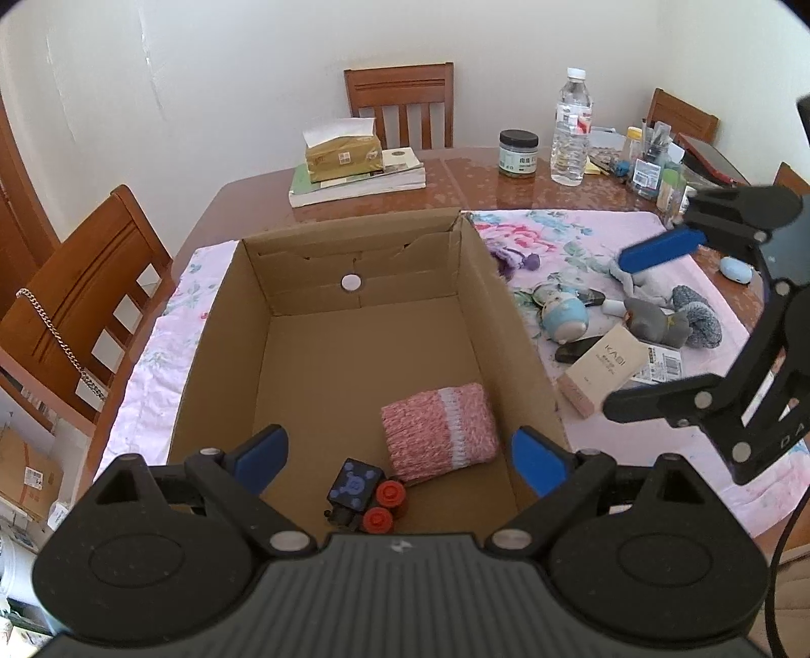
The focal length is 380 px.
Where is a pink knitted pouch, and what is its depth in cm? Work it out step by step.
Pixel: (440, 432)
Edges: (387, 447), (493, 415)
Span in pixels = sqrt((493 - 387)**2 + (447 - 415)**2) = 111 px
True span ~ 8.0 cm
Distance = focal length * true span / span in pixels = 380 * 8.0 / 111 = 27.4 cm
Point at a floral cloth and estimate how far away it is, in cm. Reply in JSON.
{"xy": [567, 238], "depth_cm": 47.5}
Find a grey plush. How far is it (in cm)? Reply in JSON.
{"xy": [656, 319], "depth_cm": 31.3}
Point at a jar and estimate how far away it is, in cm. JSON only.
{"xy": [518, 153], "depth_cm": 58.2}
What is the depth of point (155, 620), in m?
0.034
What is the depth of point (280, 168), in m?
1.345
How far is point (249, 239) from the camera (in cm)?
32.8
